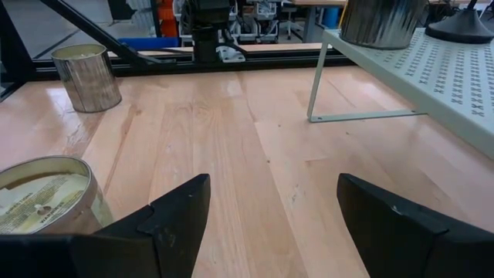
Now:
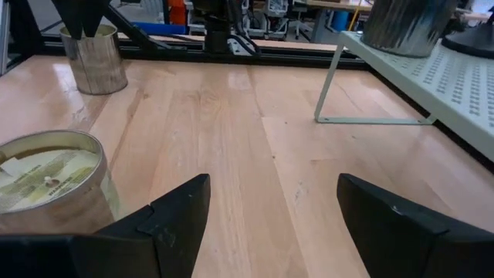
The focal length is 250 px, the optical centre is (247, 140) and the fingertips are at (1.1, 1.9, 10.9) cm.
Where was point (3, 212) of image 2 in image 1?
out of view
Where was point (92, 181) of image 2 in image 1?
[81, 205]
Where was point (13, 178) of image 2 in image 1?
[5, 209]
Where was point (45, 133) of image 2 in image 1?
[34, 161]
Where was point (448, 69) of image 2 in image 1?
[432, 59]
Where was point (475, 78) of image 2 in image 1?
[458, 65]
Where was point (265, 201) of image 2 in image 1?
[262, 207]
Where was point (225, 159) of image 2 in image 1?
[219, 168]
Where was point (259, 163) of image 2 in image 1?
[254, 169]
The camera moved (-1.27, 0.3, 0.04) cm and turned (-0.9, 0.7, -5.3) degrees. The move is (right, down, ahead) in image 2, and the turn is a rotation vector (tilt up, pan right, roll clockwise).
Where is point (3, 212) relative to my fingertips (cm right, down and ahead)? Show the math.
Same point in image 1: out of view, so can't triangulate
Estimated depth ~ 13.1 cm
Right of the camera = (x - centre x) * depth / focal length = (3 - 247) * 13.1 / 250 = -12.8 cm
Down from the camera = (y - centre y) * depth / focal length = (212 - 140) * 13.1 / 250 = 3.8 cm
From the fingertips = (right, down, depth) - fingertips = (-12.8, 3.8, 13.1) - (1.1, 1.9, 10.9) = (-13.9, 1.9, 2.2) cm
Between the fingers? no
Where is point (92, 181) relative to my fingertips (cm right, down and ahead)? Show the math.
Same point in image 1: (81, 205)
Lens distortion: small
Without the rotation = (81, 205) rotated by (0.9, -0.7, 5.3) degrees = (72, 186)
Shift in x = 72 - 92 = -20 px
Pixels from centre = 72 - 247 = -175 px
Depth = (focal length * move right - pixels from centre * move ahead) / shift = (250 * (-1.27) - (-175) * 0.04) / (-20) = (-317.5 - (-7)) / (-20) = -310.5 / (-20) = 15.5 cm
Right of the camera = (x - centre x) * depth / focal length = (92 - 247) * 15.5 / 250 = -9.6 cm
Down from the camera = (y - centre y) * depth / focal length = (181 - 140) * 15.5 / 250 = 2.5 cm
From the fingertips = (right, down, depth) - fingertips = (-9.6, 2.5, 15.5) - (1.1, 1.9, 10.9) = (-10.7, 0.6, 4.6) cm
Between the fingers? no
